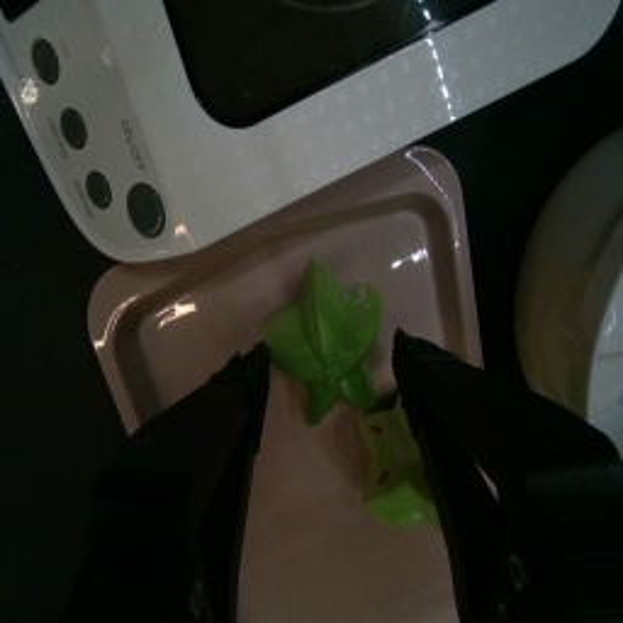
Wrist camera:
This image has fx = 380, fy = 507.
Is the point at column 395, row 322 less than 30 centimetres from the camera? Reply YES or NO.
YES
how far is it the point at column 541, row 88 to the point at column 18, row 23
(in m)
about 0.195 metres
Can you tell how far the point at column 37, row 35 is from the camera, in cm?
about 11.4 centimetres
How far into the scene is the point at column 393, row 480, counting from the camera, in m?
about 0.166 metres
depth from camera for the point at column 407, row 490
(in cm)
about 16.1 centimetres
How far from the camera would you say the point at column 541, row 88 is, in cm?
about 16.5 centimetres
